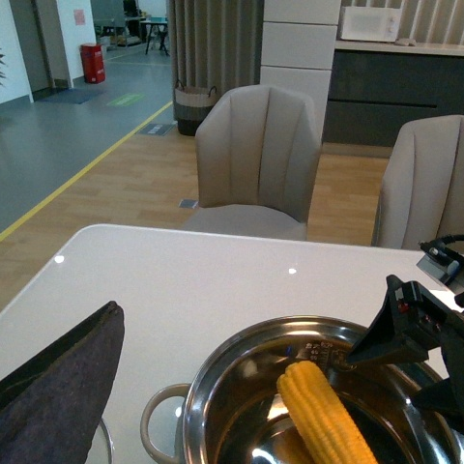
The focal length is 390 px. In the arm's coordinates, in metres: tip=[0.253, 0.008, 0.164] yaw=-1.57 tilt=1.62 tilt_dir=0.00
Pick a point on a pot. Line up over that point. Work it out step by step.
Pot: at (190, 417)
Spot straight below the gripper: below the image
Gap right in the image: about -0.047 m
Gap up in the image: about 0.138 m
Image right, in the arm's axes = (cos(yaw), sin(yaw)) = (cos(-1.57), sin(-1.57)) = (0.001, -1.000)
Image up, in the arm's axes = (-sin(yaw), cos(yaw)) = (1.000, 0.001)
Move = gap right * image right + gap up * image up = -0.047 * (0.001, -1.000) + 0.138 * (1.000, 0.001) = (0.138, 0.047) m
Target = tip + move = (0.253, 0.008) + (0.138, 0.047) = (0.391, 0.055) m
Distance to move = sqrt(0.138^2 + 0.047^2) = 0.146 m
Lined up before moving (within 0.02 m)? 0.146 >= 0.02, so no
